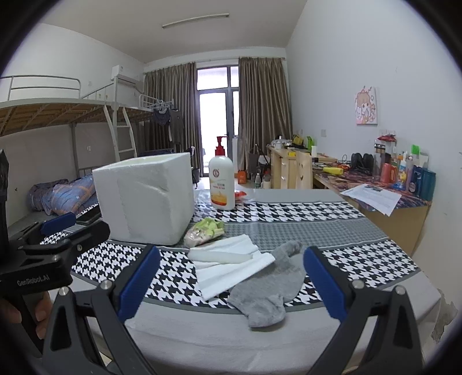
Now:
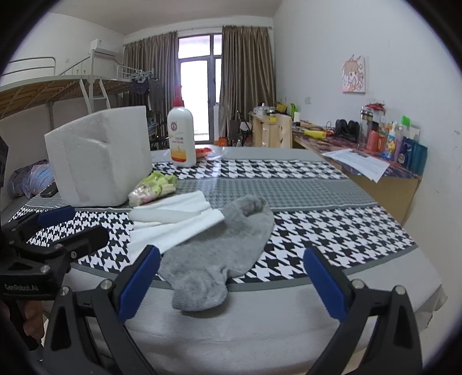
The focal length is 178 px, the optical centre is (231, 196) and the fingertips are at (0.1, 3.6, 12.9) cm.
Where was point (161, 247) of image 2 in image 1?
[229, 283]
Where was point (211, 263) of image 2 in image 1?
[269, 293]
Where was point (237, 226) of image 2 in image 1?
[284, 265]
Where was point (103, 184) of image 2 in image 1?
[159, 226]
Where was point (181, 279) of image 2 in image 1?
[248, 306]
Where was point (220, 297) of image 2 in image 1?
[282, 315]
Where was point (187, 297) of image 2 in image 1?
[260, 317]
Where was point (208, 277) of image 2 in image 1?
[269, 303]
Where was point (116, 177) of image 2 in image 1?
[173, 222]
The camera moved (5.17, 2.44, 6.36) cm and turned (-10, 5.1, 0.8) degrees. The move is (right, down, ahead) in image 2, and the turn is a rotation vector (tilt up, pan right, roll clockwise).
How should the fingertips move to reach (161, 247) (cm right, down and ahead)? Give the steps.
In image 1: (229, 283)
Lens distortion: too large to triangulate
Depth ~ 17.0 cm
Right of the camera ~ -7.3 cm
Down from the camera ~ 5.4 cm
From the fingertips = (right, down, depth) - fingertips = (-7.3, 5.4, 17.0) - (0.1, 3.6, 12.9) = (-7.4, 1.8, 4.1) cm
Would closing now pinch that exact spot? no
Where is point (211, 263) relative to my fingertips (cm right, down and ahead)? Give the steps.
In image 1: (269, 293)
Lens distortion: too large to triangulate
Depth ~ 16.3 cm
Right of the camera ~ -2.0 cm
Down from the camera ~ 6.5 cm
From the fingertips = (right, down, depth) - fingertips = (-2.0, 6.5, 16.3) - (0.1, 3.6, 12.9) = (-2.1, 2.9, 3.4) cm
Would closing now pinch that exact spot? no
